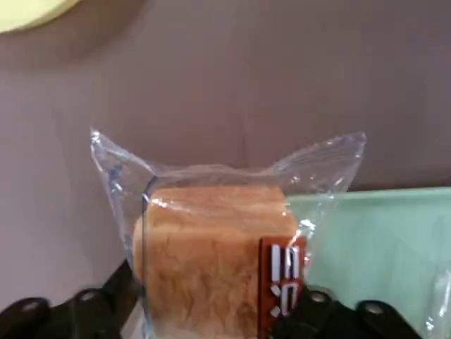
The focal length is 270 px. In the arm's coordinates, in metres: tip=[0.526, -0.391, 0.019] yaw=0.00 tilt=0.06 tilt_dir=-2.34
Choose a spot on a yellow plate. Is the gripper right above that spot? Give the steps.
Yellow plate: pixel (19, 14)
Where the gripper would land: (212, 262)
Offset right in the picture ≈ -0.107 m
Offset up in the picture ≈ 0.139 m
Picture right, in the arm's axes = (cos(yaw), sin(yaw)) = (cos(0.00), sin(0.00)) = (1.000, 0.000)
Picture up, in the arm's axes = (-sin(yaw), cos(yaw)) = (0.000, 1.000)
Move = offset right × picture right + offset up × picture up = -0.107 × (1.000, 0.000) + 0.139 × (0.000, 1.000) = (-0.107, 0.139) m
New position = tip + move = (0.526, -0.391) + (-0.107, 0.139) = (0.419, -0.252) m
Distance to move = √((-0.107)² + 0.139²) = 0.175 m
Lined up (within 0.02 m)? 0.175 ≥ 0.02, so no
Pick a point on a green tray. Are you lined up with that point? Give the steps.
Green tray: pixel (382, 244)
Where the gripper would land: (212, 262)
Offset right in the picture ≈ 0.104 m
Offset up in the picture ≈ 0.005 m
Picture right, in the arm's axes = (cos(yaw), sin(yaw)) = (cos(0.00), sin(0.00)) = (1.000, 0.000)
Picture up, in the arm's axes = (-sin(yaw), cos(yaw)) = (0.000, 1.000)
Move = offset right × picture right + offset up × picture up = 0.104 × (1.000, 0.000) + 0.005 × (0.000, 1.000) = (0.104, 0.005) m
New position = tip + move = (0.526, -0.391) + (0.104, 0.005) = (0.630, -0.386) m
Distance to move = √(0.104² + 0.005²) = 0.104 m
Lined up (within 0.02 m)? 0.104 ≥ 0.02, so no
